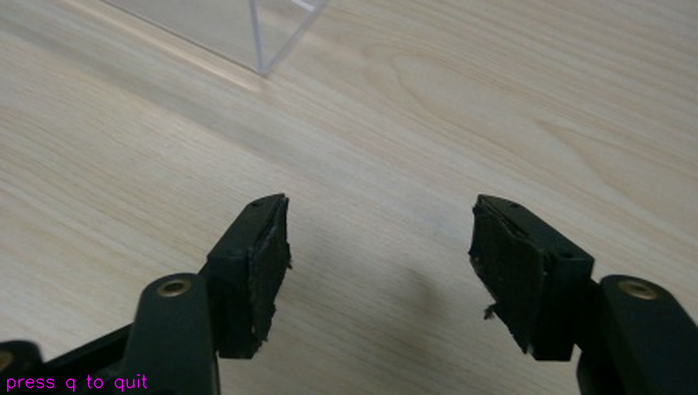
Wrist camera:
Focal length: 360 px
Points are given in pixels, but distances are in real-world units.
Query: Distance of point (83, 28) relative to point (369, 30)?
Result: The direct distance between point (369, 30) and point (83, 28) works out to 0.124 m.
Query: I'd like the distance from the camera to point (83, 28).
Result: Relative to the camera, point (83, 28) sits at a depth of 0.150 m.
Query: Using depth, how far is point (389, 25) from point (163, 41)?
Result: A string stretched from point (389, 25) to point (163, 41) would measure 0.102 m.
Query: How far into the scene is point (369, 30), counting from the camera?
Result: Measured from the camera, point (369, 30) is 0.169 m away.
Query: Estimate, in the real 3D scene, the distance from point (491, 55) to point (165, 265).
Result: The Euclidean distance from point (491, 55) to point (165, 265) measures 0.168 m.
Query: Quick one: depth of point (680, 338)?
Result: Point (680, 338) sits 0.052 m from the camera.
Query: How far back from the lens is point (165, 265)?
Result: In this image, the depth of point (165, 265) is roughly 0.116 m.
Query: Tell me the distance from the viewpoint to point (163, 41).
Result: Point (163, 41) appears at a camera distance of 0.152 m.
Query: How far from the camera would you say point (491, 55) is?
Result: The range from the camera to point (491, 55) is 0.173 m.
